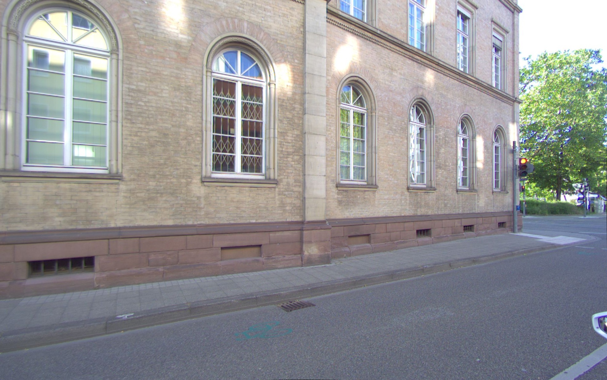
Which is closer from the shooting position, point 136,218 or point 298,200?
point 136,218

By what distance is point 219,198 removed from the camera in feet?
20.0

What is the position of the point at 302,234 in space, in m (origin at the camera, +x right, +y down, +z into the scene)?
(-0.07, 0.86, 6.69)

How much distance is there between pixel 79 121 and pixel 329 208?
5.37 meters

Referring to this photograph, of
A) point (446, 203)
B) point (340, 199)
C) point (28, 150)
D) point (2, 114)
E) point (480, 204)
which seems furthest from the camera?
point (480, 204)

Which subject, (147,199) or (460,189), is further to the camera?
(460,189)

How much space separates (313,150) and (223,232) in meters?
2.63

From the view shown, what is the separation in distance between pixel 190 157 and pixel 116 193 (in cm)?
135

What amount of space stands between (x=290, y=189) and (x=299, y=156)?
2.46 feet

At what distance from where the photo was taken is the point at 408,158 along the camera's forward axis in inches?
407

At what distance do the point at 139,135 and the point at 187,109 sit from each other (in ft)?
3.17

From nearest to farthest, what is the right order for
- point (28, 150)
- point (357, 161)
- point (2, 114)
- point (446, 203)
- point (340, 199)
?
point (2, 114)
point (28, 150)
point (340, 199)
point (357, 161)
point (446, 203)

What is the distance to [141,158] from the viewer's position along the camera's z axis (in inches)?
215

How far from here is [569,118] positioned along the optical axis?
28031 mm

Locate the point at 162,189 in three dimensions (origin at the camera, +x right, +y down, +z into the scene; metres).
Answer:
(-2.60, -0.05, 5.64)

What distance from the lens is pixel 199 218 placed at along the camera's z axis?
5914mm

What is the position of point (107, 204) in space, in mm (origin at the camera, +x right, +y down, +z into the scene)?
(-3345, 200, 5260)

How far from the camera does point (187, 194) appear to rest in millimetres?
5818

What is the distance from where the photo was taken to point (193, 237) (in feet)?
19.0

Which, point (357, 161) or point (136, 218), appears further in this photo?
point (357, 161)

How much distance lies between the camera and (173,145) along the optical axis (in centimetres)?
570

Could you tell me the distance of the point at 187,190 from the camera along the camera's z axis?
583cm

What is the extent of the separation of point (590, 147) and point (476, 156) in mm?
31133
